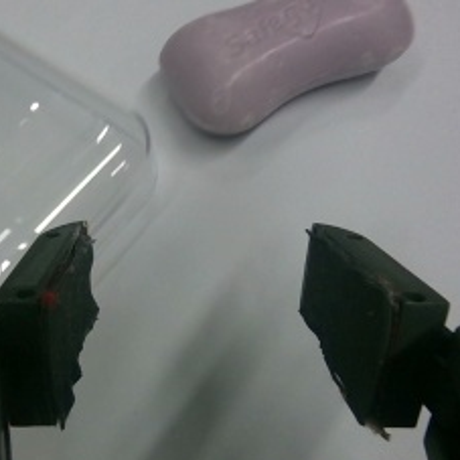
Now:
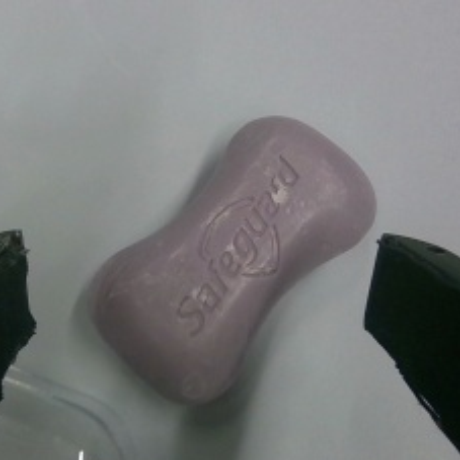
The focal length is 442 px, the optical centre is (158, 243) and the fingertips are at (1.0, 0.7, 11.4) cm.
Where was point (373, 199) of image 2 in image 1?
[412, 22]
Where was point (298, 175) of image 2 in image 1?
out of view
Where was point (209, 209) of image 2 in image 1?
out of view
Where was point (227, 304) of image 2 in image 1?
[268, 52]
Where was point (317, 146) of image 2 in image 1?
out of view
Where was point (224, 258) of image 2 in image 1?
[273, 19]
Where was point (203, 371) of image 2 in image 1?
[232, 86]
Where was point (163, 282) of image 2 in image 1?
[222, 23]
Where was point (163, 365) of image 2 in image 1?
[202, 77]
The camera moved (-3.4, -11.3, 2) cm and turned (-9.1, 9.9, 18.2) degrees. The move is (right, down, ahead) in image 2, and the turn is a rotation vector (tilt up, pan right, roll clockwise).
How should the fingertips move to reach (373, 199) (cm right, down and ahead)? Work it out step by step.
Match in image 1: (412, 22)
Lens distortion: small
Without the rotation = (412, 22) rotated by (9.1, -9.9, -18.2) degrees = (248, -115)
Disparity in y = -115 − 199 = -314 px
Pixels from centre = -115 − 243 = -358 px
Depth = (focal length × move down − pixels from centre × move ahead) ÷ disparity = (442 × (-11.3) − (-358) × 2) ÷ (-314) = (-4994.6 − (-716)) ÷ (-314) = -4278.6 ÷ (-314) = 13.6 cm
Right of the camera = (x − centre x) × depth ÷ focal length = (373 − 158) × 13.6 ÷ 442 = 6.6 cm
Down from the camera = (y − centre y) × depth ÷ focal length = (199 − 243) × 13.6 ÷ 442 = -1.4 cm
From the fingertips = (right, down, depth) − fingertips = (6.6, -1.4, 13.6) − (1.0, 0.7, 11.4) = (5.6, -2.1, 2.2) cm
Would the fingertips close on that exact spot? no
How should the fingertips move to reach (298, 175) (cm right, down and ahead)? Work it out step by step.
Match in image 1: out of view, so can't triangulate
Estimated depth ≈ 13.1 cm
Right of the camera = (x − centre x) × depth ÷ focal length = (298 − 158) × 13.1 ÷ 442 = 4.1 cm
Down from the camera = (y − centre y) × depth ÷ focal length = (175 − 243) × 13.1 ÷ 442 = -2.0 cm
From the fingertips = (right, down, depth) − fingertips = (4.1, -2.0, 13.1) − (1.0, 0.7, 11.4) = (3.1, -2.7, 1.7) cm
Would the fingertips close on that exact spot? no
